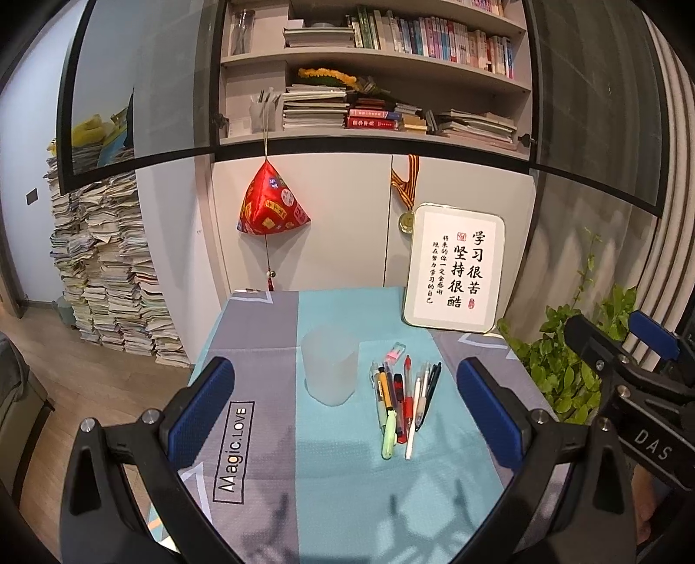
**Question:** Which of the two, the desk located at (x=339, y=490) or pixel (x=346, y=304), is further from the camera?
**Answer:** Pixel (x=346, y=304).

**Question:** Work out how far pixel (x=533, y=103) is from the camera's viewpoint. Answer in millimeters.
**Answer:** 574 millimeters.

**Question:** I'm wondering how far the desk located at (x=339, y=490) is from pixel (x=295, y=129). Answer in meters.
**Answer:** 0.790 meters.

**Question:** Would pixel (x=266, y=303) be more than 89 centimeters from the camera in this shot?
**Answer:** Nope.

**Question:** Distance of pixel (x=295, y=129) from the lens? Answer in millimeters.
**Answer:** 641 millimeters.

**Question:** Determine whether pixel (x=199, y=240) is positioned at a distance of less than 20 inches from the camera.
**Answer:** Nope.

